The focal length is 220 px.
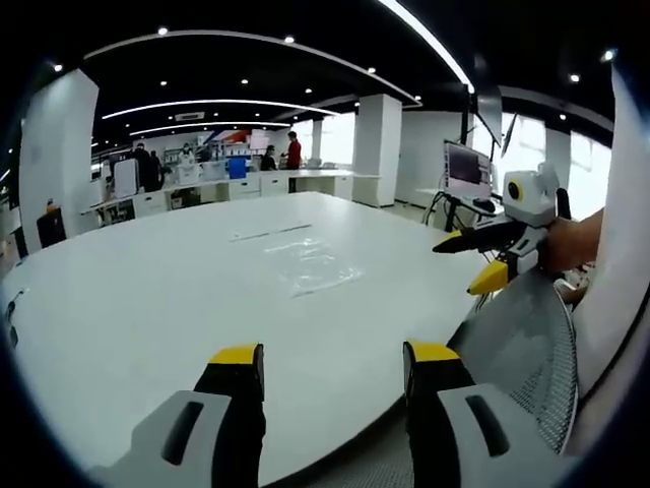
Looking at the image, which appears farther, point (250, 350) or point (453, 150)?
point (453, 150)

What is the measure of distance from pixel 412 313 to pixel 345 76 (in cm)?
458.9

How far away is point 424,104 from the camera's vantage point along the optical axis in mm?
4047

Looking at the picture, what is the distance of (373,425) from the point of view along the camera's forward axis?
0.163 m

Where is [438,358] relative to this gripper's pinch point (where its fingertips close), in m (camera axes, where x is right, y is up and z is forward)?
(0.053, -0.003, -0.044)

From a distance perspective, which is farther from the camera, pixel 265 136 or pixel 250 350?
pixel 265 136

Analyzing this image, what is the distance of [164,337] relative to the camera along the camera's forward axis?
0.233 m

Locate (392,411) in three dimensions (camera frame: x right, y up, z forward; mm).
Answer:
(69, -186, 178)

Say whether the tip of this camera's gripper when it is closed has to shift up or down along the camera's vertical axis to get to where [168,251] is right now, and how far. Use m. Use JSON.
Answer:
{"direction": "up", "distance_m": 0.028}

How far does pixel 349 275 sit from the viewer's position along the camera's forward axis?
0.460 m

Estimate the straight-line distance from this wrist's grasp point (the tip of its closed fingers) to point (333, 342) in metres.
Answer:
0.182

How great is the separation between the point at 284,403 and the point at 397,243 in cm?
56.0

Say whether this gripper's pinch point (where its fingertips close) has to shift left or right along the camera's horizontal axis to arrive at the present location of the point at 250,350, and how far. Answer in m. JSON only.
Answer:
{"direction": "left", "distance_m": 0.039}

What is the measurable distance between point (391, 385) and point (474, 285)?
15.3 cm

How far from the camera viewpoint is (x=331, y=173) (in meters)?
3.542

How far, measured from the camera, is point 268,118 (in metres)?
5.891

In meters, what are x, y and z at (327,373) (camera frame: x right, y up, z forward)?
(-0.004, -0.160, 0.230)

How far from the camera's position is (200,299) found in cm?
33.5

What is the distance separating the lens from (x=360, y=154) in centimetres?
457.3

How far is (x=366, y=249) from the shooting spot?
0.590 m

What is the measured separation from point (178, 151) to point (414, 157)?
6.811 meters

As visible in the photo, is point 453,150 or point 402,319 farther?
point 453,150

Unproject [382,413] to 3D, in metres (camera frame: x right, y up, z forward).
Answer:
(0.057, -0.186, 0.177)

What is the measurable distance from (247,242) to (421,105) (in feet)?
17.682

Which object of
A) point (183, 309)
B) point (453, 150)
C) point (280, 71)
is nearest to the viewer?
point (183, 309)

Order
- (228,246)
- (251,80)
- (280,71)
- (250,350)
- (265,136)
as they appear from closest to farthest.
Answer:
1. (250,350)
2. (228,246)
3. (280,71)
4. (251,80)
5. (265,136)

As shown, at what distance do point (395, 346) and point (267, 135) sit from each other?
263.00 inches
